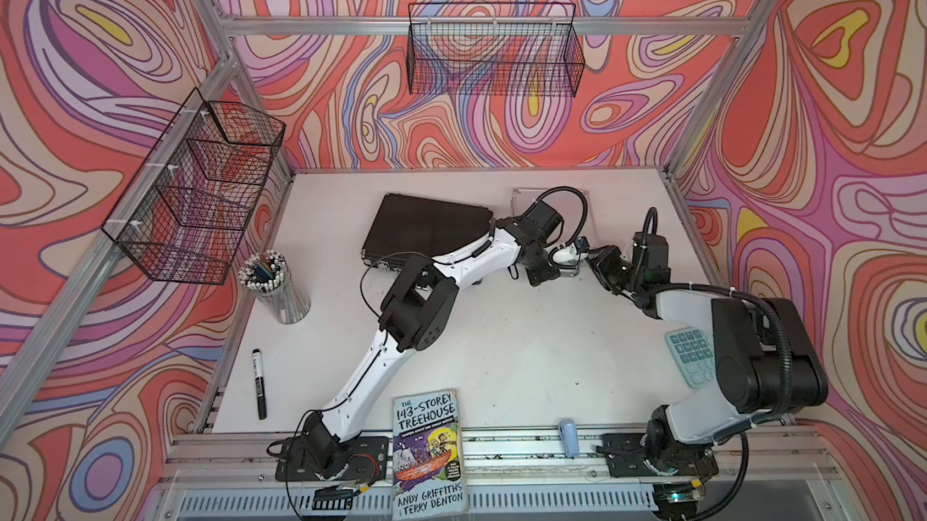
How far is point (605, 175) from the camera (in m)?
1.241
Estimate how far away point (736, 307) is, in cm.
49.8
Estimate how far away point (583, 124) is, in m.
1.150
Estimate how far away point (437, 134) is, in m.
1.166
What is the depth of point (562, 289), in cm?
97.4
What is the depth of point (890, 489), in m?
0.641
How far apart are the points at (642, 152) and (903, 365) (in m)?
0.757
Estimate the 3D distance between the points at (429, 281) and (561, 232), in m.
0.331
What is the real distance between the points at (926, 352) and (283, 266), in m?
1.063
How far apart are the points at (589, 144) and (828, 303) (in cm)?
66.1
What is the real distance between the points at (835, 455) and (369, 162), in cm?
124.1
